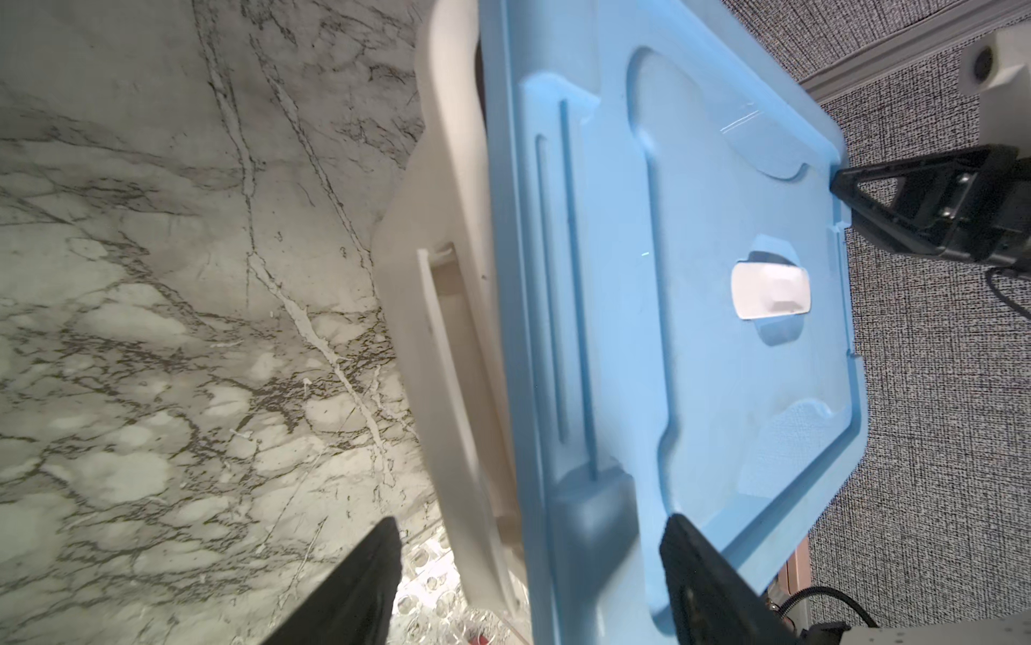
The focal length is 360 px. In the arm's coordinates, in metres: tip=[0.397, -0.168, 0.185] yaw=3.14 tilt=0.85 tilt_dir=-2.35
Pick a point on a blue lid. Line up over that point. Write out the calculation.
Blue lid: at (669, 280)
Going straight down, the gripper lands at: (526, 539)
Gap right in the image: about 0.061 m
Gap up in the image: about 0.071 m
Image right, in the arm's axes = (cos(yaw), sin(yaw)) = (cos(3.14), sin(3.14)) = (-1.000, 0.002)
Image up, in the arm's axes = (-sin(yaw), cos(yaw)) = (-0.002, -1.000)
Move = gap right * image right + gap up * image up = 0.061 * (-1.000, 0.002) + 0.071 * (-0.002, -1.000) = (-0.061, -0.071) m
Target = tip + move = (0.397, -0.168) + (-0.061, -0.071) = (0.336, -0.239) m
Distance to move = sqrt((-0.061)^2 + (-0.071)^2) = 0.094 m
Lined up to begin with (within 0.02 m)? 0.094 >= 0.02, so no
